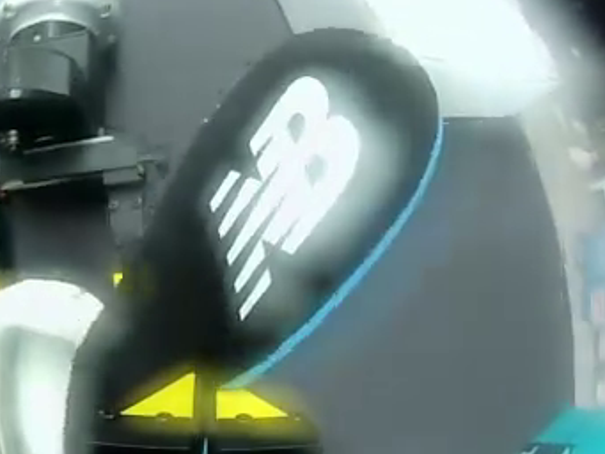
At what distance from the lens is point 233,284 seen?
9.9cm

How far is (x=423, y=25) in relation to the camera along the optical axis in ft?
0.849

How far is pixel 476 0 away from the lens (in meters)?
0.321

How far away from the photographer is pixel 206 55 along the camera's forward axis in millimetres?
294

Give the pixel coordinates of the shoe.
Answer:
(25, 378)

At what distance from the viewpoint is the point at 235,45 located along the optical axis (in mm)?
308

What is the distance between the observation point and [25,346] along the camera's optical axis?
0.409ft

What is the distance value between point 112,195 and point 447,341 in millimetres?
299

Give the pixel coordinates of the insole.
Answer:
[291,192]

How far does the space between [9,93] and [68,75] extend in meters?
0.031

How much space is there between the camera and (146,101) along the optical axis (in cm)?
26.5

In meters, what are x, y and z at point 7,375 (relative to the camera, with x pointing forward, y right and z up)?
(0.125, -0.134, -0.071)

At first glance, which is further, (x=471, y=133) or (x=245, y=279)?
(x=471, y=133)

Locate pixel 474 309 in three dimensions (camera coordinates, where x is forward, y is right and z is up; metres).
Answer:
(0.336, 0.174, -0.077)

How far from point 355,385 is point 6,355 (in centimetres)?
24.1

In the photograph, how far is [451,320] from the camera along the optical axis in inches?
12.69

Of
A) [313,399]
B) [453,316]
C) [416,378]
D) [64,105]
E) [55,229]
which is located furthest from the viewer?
[453,316]

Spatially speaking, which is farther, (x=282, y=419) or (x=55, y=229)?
(x=55, y=229)

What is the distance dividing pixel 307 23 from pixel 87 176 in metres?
0.236
